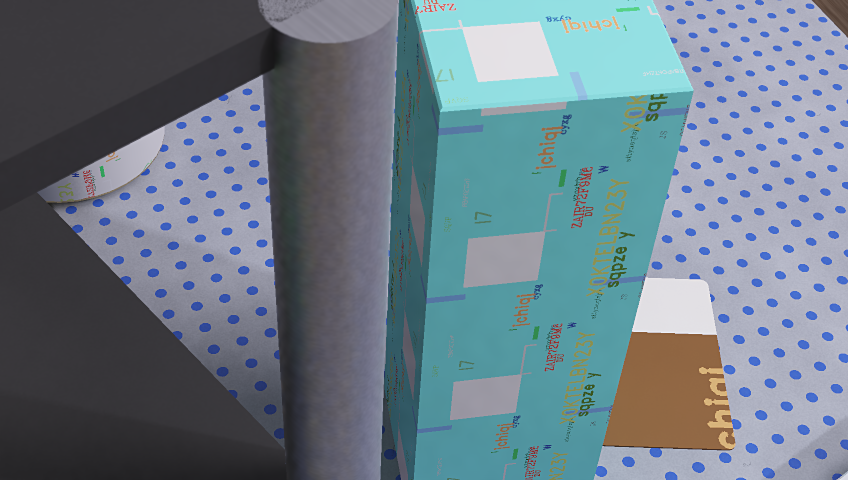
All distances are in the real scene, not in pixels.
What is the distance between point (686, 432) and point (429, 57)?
23.4cm

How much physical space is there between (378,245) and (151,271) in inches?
13.42

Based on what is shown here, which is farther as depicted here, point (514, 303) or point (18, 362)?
point (514, 303)

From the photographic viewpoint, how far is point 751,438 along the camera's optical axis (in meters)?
0.52

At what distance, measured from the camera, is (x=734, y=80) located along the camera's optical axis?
662 mm

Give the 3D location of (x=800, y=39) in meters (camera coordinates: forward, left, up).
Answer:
(0.686, -0.194, 0.103)

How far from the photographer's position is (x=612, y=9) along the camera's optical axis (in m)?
0.36

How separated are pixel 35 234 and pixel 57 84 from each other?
0.19 metres

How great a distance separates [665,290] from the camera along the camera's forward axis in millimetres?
566

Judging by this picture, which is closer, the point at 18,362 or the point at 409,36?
the point at 18,362

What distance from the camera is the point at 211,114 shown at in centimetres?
62.8

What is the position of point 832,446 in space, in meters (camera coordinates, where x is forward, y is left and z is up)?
(0.517, -0.159, -0.080)

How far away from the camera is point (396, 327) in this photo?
46.7 cm

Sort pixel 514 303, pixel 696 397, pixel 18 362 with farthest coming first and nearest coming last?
pixel 696 397
pixel 514 303
pixel 18 362

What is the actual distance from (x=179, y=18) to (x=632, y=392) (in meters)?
0.36

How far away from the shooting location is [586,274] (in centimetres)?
39.1

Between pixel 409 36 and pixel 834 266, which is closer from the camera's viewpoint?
pixel 409 36

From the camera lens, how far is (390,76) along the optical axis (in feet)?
0.69

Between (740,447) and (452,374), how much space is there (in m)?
0.15

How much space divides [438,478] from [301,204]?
0.25 meters

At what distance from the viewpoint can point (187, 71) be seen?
19.3 cm

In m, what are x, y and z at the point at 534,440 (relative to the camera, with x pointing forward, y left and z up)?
(0.454, -0.038, -0.068)

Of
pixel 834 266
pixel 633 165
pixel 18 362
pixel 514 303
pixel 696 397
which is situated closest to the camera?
pixel 18 362
